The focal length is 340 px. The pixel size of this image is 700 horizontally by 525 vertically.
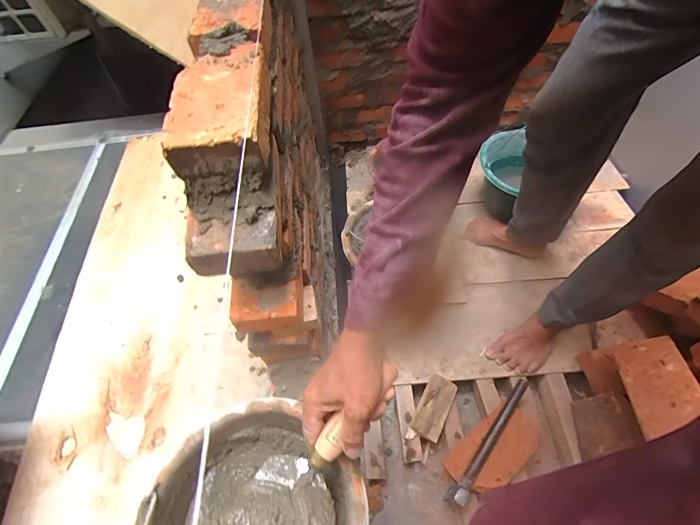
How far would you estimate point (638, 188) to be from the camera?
1.06 meters

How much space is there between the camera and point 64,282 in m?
0.90

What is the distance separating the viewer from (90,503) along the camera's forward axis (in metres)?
0.63

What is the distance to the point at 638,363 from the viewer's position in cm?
64.5

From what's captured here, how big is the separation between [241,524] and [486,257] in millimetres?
844

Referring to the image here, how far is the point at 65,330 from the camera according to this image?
0.80 metres

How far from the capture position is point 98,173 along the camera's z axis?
3.496 ft

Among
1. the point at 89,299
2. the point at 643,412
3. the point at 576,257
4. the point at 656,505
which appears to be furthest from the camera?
the point at 576,257

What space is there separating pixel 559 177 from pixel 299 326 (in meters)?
0.58

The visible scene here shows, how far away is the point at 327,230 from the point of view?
1143 millimetres

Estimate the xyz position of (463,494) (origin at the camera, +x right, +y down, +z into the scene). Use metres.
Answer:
(0.204, 0.419, 0.622)

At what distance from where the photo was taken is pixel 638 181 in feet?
3.47

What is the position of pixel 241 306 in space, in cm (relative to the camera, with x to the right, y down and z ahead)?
(-15.0, 6.1, 47.9)

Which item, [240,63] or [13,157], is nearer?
[240,63]

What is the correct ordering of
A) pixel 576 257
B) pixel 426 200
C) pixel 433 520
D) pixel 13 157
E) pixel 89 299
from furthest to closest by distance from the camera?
pixel 13 157
pixel 576 257
pixel 89 299
pixel 433 520
pixel 426 200

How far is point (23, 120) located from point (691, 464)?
2.12 m

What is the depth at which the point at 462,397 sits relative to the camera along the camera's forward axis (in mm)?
841

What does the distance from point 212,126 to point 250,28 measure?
198 mm

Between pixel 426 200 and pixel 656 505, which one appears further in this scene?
pixel 426 200

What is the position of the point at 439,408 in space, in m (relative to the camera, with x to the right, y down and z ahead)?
(0.193, 0.315, 0.745)

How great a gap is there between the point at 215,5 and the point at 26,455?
2.855 feet

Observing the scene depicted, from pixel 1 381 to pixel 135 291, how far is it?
12.00 inches
